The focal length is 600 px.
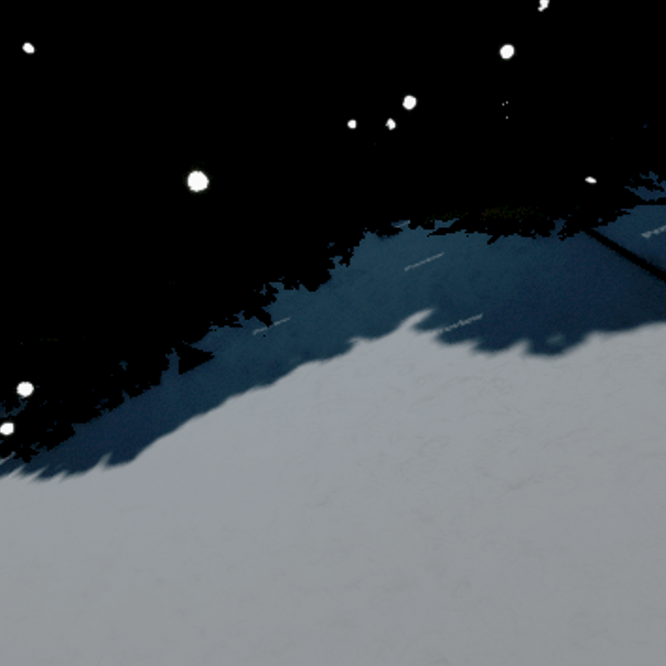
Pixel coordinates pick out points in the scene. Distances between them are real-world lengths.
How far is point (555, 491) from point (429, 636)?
1.26 metres

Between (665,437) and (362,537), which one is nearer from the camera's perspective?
(665,437)

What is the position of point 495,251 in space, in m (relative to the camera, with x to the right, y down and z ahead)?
(2.29, -1.13, 8.18)

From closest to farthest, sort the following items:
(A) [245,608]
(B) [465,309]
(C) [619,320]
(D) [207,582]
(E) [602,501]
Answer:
(E) [602,501] → (A) [245,608] → (D) [207,582] → (C) [619,320] → (B) [465,309]

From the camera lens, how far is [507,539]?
12.3 ft

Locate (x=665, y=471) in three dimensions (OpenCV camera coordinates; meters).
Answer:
(2.12, 0.88, 3.66)

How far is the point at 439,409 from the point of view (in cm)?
539

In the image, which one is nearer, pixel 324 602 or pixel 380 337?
pixel 324 602

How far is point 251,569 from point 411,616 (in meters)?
1.50

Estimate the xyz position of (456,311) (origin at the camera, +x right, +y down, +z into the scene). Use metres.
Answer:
(1.49, -0.26, 7.04)

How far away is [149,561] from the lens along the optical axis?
532cm

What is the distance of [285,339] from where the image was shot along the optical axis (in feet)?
28.5

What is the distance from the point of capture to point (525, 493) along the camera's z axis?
404 cm

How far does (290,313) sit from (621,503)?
6.64 metres

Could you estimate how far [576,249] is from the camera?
23.3 feet

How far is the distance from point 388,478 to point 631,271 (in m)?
3.46

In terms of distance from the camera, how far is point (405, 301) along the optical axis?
7999mm

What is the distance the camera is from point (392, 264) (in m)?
9.61

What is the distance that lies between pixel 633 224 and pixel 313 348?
417 centimetres

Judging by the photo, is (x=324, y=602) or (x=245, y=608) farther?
(x=245, y=608)

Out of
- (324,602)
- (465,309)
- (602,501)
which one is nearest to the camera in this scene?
(602,501)

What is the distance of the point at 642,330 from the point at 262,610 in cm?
383

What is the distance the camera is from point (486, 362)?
5742 mm
